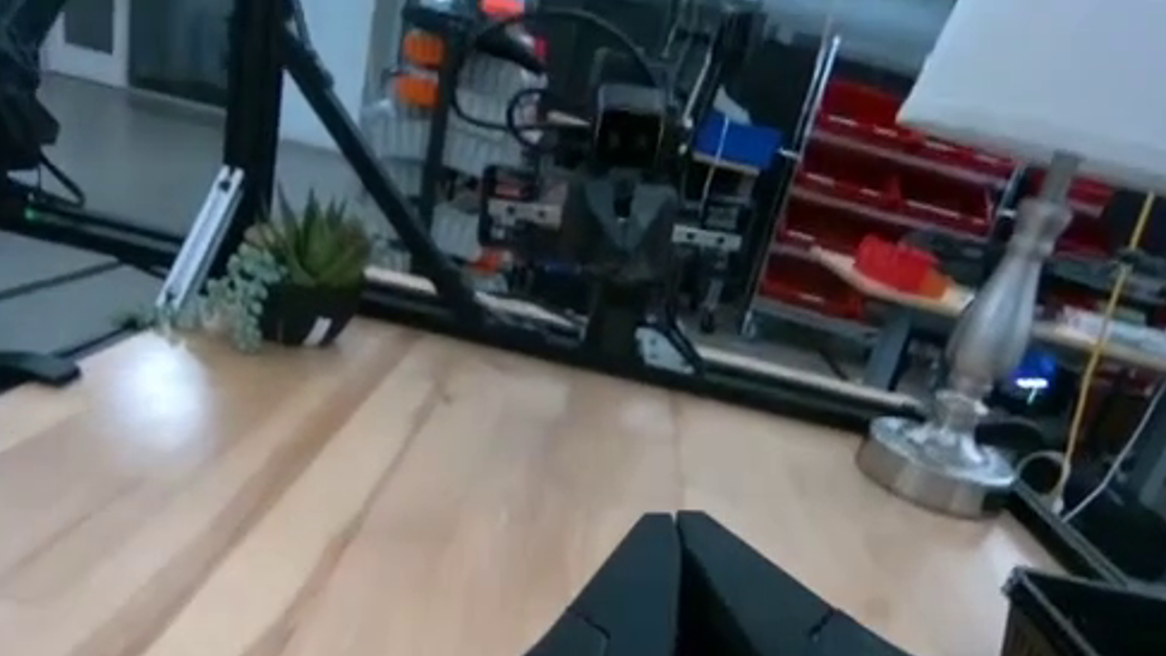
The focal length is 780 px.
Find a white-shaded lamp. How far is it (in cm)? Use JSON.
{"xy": [1114, 77], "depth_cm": 47.9}
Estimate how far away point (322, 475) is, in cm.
45.8
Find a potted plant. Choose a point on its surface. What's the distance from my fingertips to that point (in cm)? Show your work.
Where the fingertips would meet: at (668, 541), depth ≈ 10.9 cm
Potted plant: at (286, 295), depth ≈ 59.1 cm
Forward = object depth - fingertip depth = 59.1 - 10.9 = 48.2 cm
Right of the fingertips ≈ -24.5 cm
Down from the fingertips ≈ -10.5 cm
Total distance = √(forward² + right² + down²) = √(48.2² + (-24.5)² + (-10.5)²) = 55.1 cm
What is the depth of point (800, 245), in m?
3.817
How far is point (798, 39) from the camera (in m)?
4.129
